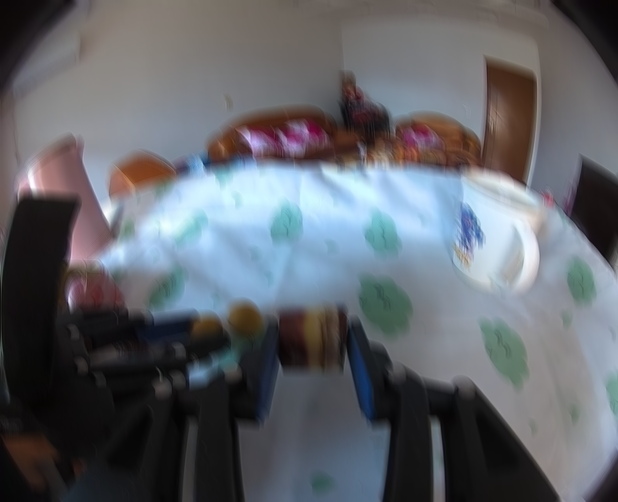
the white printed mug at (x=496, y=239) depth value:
16.0 centimeters
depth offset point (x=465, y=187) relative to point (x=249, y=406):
11.6 centimeters
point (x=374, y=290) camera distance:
20.3 centimeters
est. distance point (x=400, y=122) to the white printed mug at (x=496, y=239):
391.1 centimeters
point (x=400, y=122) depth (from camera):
309.0 centimeters
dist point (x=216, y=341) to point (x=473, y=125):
423.7 centimeters
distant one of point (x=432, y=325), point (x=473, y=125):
point (x=473, y=125)
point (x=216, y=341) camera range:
14.6 centimeters
